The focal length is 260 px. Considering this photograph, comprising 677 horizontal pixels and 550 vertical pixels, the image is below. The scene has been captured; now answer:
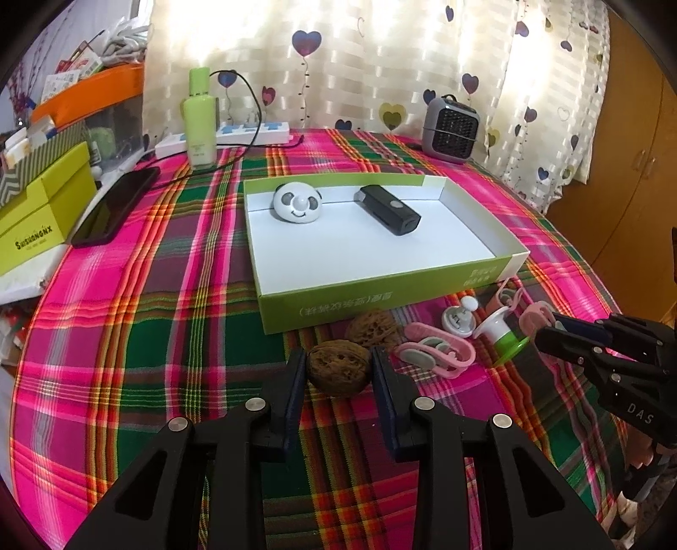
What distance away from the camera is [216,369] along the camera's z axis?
135 millimetres

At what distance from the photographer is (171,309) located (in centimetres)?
15.6

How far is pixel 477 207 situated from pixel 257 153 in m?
0.325

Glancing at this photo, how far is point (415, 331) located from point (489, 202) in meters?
0.319

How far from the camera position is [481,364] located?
156 mm

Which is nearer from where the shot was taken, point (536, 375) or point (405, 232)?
point (536, 375)

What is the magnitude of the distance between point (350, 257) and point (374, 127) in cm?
52.6

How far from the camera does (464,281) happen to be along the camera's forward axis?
186mm

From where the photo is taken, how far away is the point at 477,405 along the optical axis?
0.135m

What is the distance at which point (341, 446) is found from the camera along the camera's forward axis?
11.5cm

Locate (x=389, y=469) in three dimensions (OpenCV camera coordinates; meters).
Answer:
(0.026, 0.093, 0.108)

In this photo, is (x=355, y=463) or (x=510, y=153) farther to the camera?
(x=510, y=153)

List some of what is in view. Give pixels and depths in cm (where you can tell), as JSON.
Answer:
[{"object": "black phone", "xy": [114, 207]}, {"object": "panda toy", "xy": [296, 203], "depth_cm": 22.0}, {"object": "green bottle", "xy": [199, 114], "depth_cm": 25.2}, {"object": "white power strip", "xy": [237, 135], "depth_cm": 36.7}, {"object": "small grey heater", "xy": [450, 129], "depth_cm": 40.8}, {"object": "brown walnut", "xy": [338, 374], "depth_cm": 10.5}]

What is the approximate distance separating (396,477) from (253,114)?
25.64 inches

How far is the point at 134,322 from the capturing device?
143 mm

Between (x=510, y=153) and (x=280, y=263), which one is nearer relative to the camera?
(x=280, y=263)

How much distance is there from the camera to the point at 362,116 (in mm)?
532

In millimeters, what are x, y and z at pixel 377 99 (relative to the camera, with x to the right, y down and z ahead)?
(96, -460, 509)
